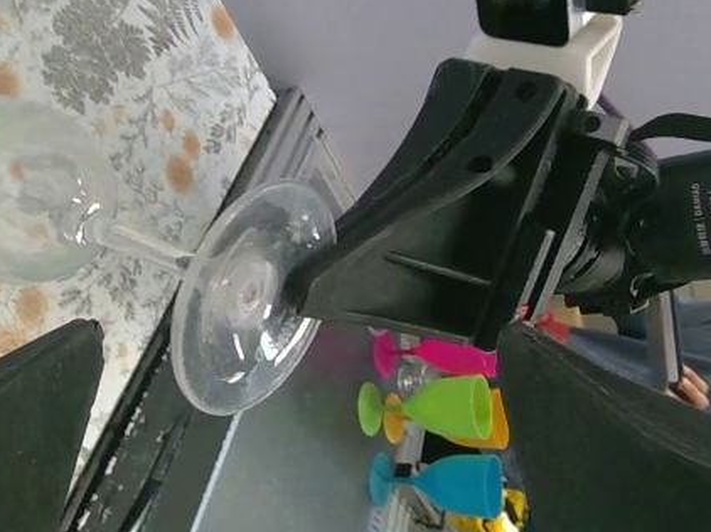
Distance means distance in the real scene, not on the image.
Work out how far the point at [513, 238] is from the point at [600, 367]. Roughly 13.1 centimetres.
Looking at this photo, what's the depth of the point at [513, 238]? Roughly 23.8 centimetres.
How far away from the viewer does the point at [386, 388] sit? Roughly 103.7 centimetres.
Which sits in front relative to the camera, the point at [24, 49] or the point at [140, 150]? The point at [24, 49].
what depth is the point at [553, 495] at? Roughly 11.8 centimetres.
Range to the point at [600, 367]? Roughly 11.1 centimetres.
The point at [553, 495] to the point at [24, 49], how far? Roughly 53.2 centimetres.
